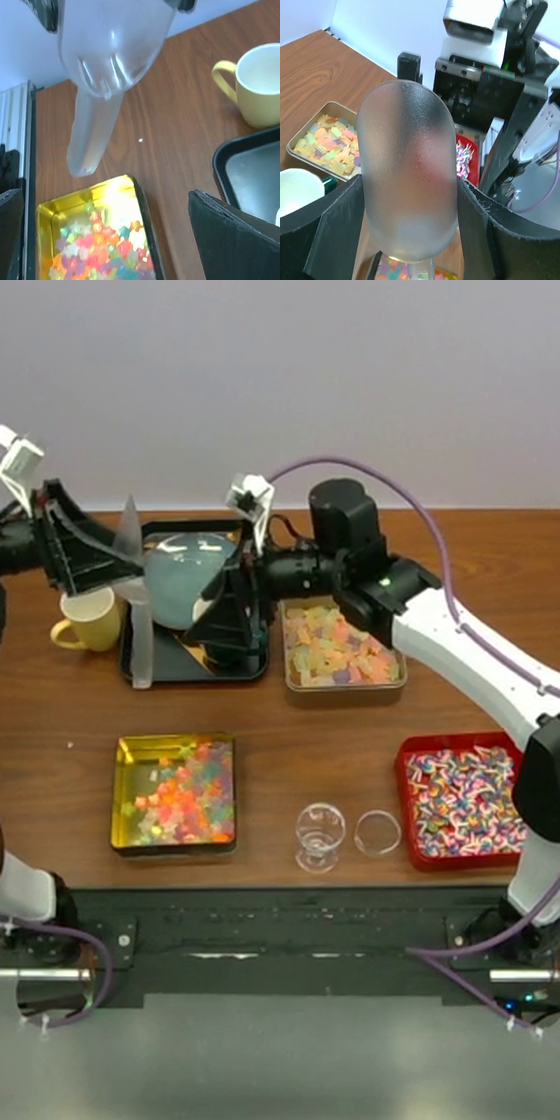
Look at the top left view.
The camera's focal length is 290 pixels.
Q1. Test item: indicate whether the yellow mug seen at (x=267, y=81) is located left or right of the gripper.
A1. right

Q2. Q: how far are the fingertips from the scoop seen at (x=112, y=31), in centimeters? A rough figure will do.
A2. about 8 centimeters

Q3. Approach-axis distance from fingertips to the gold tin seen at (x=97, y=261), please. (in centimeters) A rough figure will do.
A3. about 7 centimeters

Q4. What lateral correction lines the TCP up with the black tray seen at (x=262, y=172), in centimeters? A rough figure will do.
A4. 22 centimeters right

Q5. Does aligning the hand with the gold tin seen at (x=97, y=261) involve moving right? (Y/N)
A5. N

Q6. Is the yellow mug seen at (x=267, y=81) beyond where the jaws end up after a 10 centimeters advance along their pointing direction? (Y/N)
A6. Y

